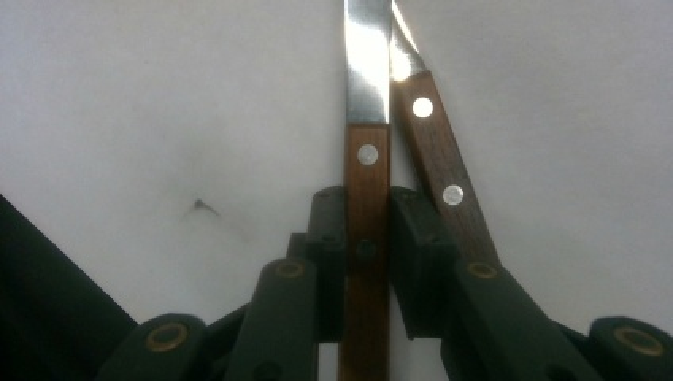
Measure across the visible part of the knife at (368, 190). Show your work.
Real size ≈ 1.0 cm
Endpoints: (346, 190), (388, 190)
Size in pixels = 388 - 346 = 42 px
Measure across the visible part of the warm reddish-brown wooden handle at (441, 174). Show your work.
Real size ≈ 1.3 cm
Endpoints: (422, 182), (463, 166)
Size in pixels = √((463 - 422)² + (182 - 166)²) = 44 px
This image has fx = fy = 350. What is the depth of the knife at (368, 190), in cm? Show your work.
Distance = focal length · real size / size in pixels = 350 · 1.0 / 42 = 8.3 cm
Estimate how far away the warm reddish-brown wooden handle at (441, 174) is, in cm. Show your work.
Distance = focal length · real size / size in pixels = 350 · 1.3 / 44 = 10.3 cm
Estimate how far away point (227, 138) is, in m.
0.115
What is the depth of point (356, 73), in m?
0.088
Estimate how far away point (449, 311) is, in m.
0.067
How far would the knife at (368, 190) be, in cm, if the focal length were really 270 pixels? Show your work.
Distance = focal length · real size / size in pixels = 270 · 1.0 / 42 = 6.4 cm
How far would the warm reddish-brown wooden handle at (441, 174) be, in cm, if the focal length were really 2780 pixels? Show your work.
Distance = focal length · real size / size in pixels = 2780 · 1.3 / 44 = 82.1 cm
